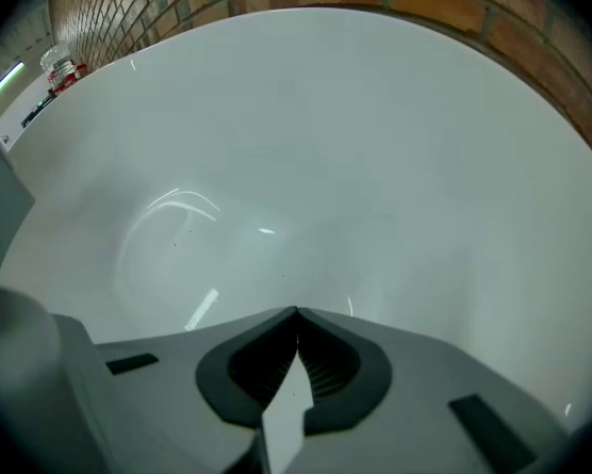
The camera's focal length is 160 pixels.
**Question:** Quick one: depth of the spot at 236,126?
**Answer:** I'd estimate 26.3 cm.

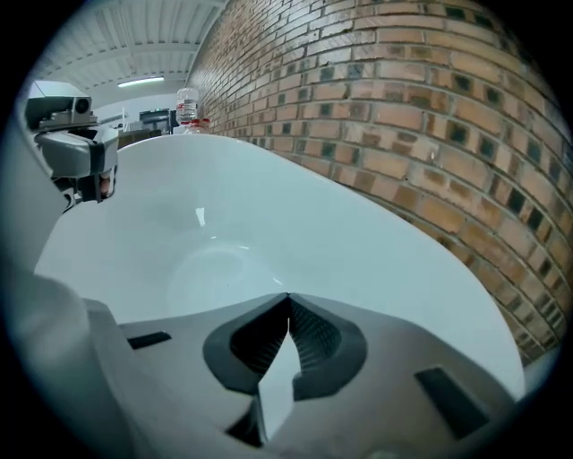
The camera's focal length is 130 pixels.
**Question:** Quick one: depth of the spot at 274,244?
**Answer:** I'd estimate 53.9 cm.

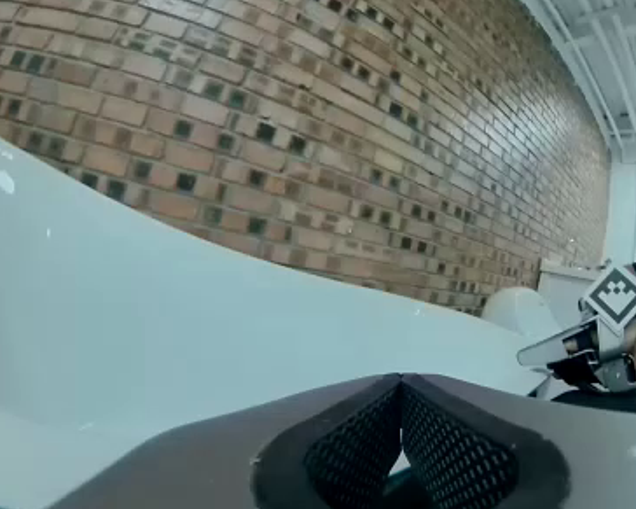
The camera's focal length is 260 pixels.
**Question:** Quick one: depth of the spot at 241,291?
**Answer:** I'd estimate 64.9 cm.

